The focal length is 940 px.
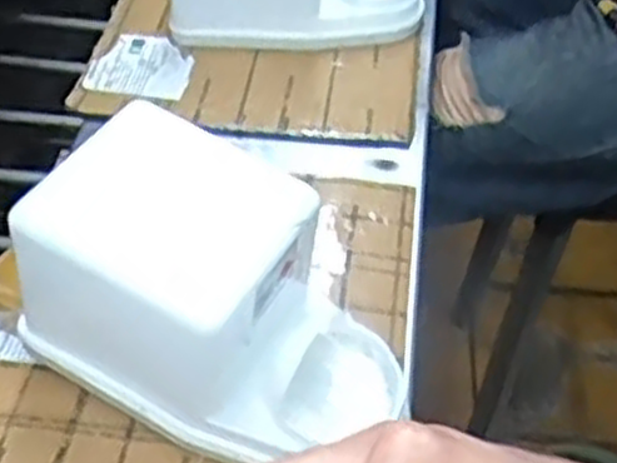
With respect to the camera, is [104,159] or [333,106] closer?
[104,159]

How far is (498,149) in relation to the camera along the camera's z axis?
0.87 meters

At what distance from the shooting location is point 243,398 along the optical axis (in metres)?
0.43

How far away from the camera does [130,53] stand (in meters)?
0.72

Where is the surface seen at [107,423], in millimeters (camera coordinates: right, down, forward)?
(-101, 96, 477)

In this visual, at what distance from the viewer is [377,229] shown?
57.8 centimetres

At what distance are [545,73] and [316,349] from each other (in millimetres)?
493

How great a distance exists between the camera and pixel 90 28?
2.616 ft

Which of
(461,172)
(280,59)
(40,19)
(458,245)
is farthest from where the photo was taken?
(458,245)

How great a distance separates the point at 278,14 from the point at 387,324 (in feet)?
0.91

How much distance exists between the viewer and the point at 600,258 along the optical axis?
5.606 feet

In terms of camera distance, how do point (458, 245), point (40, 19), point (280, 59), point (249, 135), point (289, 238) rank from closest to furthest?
point (289, 238) < point (249, 135) < point (280, 59) < point (40, 19) < point (458, 245)

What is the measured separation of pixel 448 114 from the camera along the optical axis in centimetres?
87.6

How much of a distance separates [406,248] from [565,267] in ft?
4.04

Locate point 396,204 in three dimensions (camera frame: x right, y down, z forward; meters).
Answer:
(0.056, -0.017, 0.593)

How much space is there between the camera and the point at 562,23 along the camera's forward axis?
874 mm

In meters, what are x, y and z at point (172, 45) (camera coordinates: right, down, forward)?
(-0.105, -0.143, 0.720)

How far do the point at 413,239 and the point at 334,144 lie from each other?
0.335ft

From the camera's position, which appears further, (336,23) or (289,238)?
(336,23)

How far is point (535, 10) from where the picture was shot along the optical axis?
102.9cm

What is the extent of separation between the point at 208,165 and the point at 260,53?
29.4 cm

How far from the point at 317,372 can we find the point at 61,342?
0.12m

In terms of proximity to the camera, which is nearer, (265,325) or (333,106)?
(265,325)
